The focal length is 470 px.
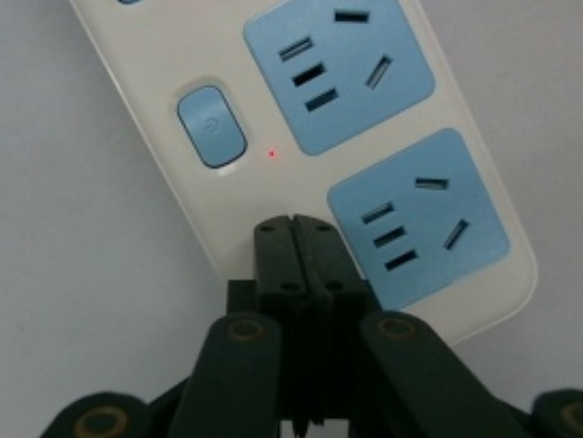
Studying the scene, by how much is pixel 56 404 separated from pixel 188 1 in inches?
4.91

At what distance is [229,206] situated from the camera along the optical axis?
0.359 ft

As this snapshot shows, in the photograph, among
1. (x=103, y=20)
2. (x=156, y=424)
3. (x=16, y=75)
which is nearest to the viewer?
(x=156, y=424)

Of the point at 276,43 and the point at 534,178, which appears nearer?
the point at 276,43

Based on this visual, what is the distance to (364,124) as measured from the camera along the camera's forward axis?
0.359 ft

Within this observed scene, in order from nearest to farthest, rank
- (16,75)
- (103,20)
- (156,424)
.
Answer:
(156,424) → (103,20) → (16,75)

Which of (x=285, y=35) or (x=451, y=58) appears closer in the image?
(x=285, y=35)

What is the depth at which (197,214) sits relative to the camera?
4.30 inches

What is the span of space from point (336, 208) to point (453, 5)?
74 millimetres

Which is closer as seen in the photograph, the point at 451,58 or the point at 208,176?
the point at 208,176

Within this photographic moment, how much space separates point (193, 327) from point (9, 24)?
0.10 meters

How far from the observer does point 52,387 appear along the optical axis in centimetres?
13.9

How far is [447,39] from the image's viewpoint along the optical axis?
5.45 inches

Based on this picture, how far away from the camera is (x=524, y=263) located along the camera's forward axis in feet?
0.38

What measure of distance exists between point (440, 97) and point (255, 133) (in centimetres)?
4.4

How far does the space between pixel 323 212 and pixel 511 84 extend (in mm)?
74

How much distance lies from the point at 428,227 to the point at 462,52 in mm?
59

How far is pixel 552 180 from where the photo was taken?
0.14m

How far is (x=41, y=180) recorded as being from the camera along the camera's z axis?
0.13 metres

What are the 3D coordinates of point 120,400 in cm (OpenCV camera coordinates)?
(-2.2, 2.4, 5.9)

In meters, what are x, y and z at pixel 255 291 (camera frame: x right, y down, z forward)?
(-0.007, 0.014, 0.086)

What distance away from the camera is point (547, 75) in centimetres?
14.2

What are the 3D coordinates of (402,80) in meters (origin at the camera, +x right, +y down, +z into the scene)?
(0.025, -0.032, 0.109)
